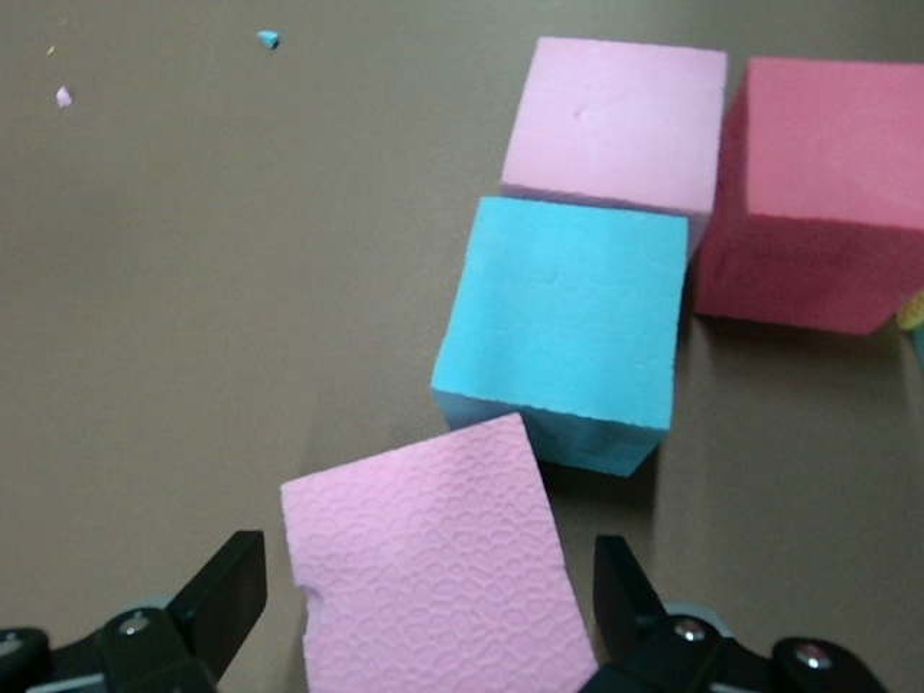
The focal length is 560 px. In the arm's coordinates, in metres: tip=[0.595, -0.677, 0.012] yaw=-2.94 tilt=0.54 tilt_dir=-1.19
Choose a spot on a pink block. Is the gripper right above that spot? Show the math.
Pink block: pixel (428, 562)
Where the gripper would land: (431, 564)
Offset right in the image ≈ 0.007 m
Offset up in the image ≈ -0.004 m
Image right, in the arm's axes = (cos(yaw), sin(yaw)) = (cos(-2.94), sin(-2.94)) = (-0.980, -0.200)
Image up, in the arm's axes = (-sin(yaw), cos(yaw)) = (0.200, -0.980)
Move = offset right × image right + offset up × image up = 0.007 × (-0.980, -0.200) + (-0.004) × (0.200, -0.980) = (-0.008, 0.003) m
Target = tip + move = (0.595, -0.677) + (-0.008, 0.003) = (0.587, -0.674) m
Distance to move = √((-0.008)² + 0.003²) = 0.009 m
Lined up (within 0.02 m)? 0.009 < 0.02, so yes
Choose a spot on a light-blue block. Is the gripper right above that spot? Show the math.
Light-blue block: pixel (563, 331)
Where the gripper would land: (431, 564)
Offset right in the image ≈ 0.041 m
Offset up in the image ≈ 0.051 m
Image right, in the arm's axes = (cos(yaw), sin(yaw)) = (cos(-2.94), sin(-2.94)) = (-0.980, -0.200)
Image up, in the arm's axes = (-sin(yaw), cos(yaw)) = (0.200, -0.980)
Move = offset right × image right + offset up × image up = 0.041 × (-0.980, -0.200) + 0.051 × (0.200, -0.980) = (-0.030, -0.058) m
Target = tip + move = (0.595, -0.677) + (-0.030, -0.058) = (0.565, -0.735) m
Distance to move = √((-0.030)² + (-0.058)²) = 0.065 m
Lined up (within 0.02 m)? 0.065 ≥ 0.02, so no
